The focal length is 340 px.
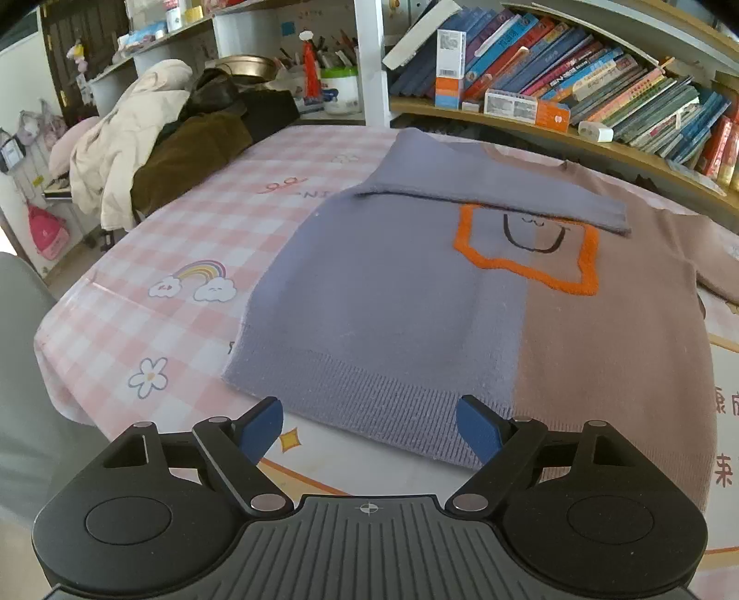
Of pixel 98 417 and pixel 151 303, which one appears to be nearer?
pixel 98 417

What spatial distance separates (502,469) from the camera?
0.070 m

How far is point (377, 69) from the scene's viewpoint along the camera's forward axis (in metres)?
0.458

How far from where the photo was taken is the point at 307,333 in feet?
0.733

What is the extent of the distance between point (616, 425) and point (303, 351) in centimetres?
20.2

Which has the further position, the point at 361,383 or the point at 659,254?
the point at 659,254

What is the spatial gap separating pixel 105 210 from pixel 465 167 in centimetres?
57.4

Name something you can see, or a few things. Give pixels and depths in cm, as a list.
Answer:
- two-tone sweater (462, 300): 23.6 cm
- pink checked table (185, 259): 31.2 cm
- bookshelf (578, 106): 42.8 cm

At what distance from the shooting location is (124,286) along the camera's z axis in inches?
11.53

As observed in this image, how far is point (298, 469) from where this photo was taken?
17.2 centimetres

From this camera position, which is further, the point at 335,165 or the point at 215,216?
the point at 335,165

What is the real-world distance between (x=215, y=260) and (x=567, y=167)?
0.456 metres

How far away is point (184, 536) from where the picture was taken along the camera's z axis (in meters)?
0.045

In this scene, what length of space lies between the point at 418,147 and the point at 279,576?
17.59 inches

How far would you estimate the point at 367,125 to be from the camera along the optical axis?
546mm

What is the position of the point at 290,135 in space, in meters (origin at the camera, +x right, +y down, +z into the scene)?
(-0.143, -0.326, 0.544)

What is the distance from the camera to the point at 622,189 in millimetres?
350

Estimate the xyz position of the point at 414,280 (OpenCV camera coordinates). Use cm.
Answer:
(3.2, -2.8, 25.3)
